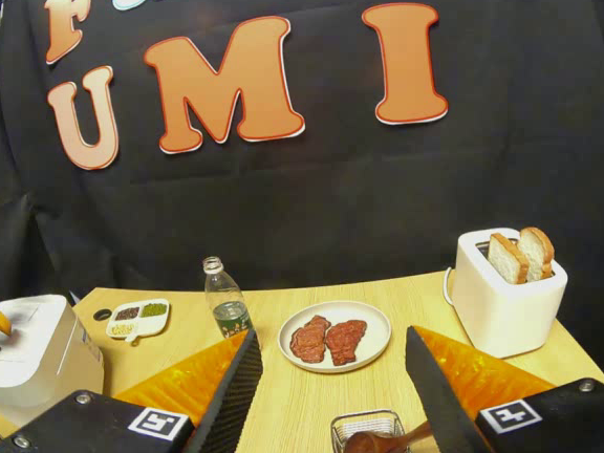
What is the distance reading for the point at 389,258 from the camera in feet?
2.775

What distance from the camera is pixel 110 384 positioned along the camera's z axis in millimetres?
512

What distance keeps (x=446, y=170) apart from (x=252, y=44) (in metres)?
0.566

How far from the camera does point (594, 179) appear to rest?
0.656 m

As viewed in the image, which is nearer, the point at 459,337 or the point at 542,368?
the point at 542,368

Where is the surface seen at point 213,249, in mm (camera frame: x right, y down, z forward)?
(-242, 74, 898)

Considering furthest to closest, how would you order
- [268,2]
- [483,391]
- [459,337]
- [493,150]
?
1. [493,150]
2. [268,2]
3. [459,337]
4. [483,391]

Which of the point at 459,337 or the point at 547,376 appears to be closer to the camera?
the point at 547,376

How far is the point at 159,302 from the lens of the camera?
2.612ft

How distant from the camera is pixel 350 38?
62.5 centimetres

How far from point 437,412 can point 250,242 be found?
2.619ft

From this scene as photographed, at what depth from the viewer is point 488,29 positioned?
1.875 ft

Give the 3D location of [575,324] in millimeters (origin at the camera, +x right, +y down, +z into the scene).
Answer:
(849, 399, 764)

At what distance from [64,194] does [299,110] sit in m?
0.886

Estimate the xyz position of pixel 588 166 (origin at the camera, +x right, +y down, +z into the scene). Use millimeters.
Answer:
(771, -154, 645)

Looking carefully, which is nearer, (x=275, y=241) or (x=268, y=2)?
(x=268, y=2)

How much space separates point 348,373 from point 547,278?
1.143 ft

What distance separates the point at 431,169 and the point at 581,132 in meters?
0.453

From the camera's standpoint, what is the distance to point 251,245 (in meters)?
0.876

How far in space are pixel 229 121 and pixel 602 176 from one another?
1.023 meters

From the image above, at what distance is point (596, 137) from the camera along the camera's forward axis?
609mm

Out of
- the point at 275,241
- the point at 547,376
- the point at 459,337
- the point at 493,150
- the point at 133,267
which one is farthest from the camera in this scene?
the point at 133,267

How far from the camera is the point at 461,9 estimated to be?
0.561 m
